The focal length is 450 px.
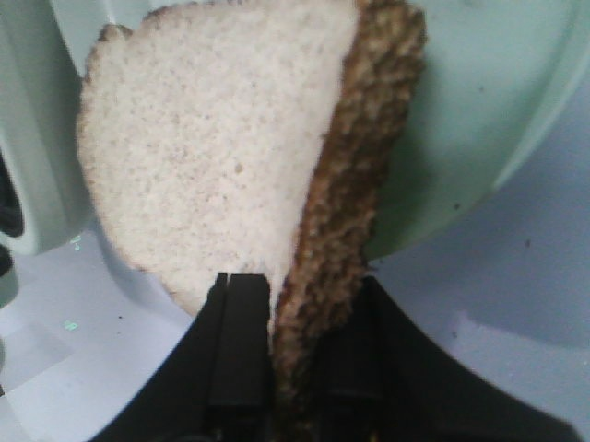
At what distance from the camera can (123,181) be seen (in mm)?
165

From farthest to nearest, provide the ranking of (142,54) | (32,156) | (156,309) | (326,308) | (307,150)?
(156,309) → (32,156) → (142,54) → (307,150) → (326,308)

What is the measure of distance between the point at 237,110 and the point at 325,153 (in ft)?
0.170

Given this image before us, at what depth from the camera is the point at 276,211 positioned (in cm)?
12.1

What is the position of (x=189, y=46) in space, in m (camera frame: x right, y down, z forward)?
(-0.030, -0.043, 0.126)

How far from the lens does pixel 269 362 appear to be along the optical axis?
0.087m

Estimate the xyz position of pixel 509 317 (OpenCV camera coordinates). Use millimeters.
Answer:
(59, 32, 126)

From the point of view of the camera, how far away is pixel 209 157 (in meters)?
0.133

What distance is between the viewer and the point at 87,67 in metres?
0.161

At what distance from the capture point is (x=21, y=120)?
175mm

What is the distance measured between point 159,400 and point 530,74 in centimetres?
9.7

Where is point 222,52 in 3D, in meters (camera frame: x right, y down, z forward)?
(-0.019, -0.039, 0.119)

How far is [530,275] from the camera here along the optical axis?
118mm

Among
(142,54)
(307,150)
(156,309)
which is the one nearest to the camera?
(307,150)

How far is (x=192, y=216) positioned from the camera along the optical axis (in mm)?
147

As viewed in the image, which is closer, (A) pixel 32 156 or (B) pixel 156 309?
(A) pixel 32 156

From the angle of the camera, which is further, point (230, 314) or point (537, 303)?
point (537, 303)

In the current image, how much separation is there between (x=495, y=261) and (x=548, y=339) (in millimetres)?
24

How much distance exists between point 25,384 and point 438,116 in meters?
0.610

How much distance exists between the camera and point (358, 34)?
0.073m

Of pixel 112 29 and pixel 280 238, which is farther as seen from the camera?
pixel 112 29

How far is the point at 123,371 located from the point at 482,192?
11.62 inches

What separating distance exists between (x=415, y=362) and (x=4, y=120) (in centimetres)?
16.9
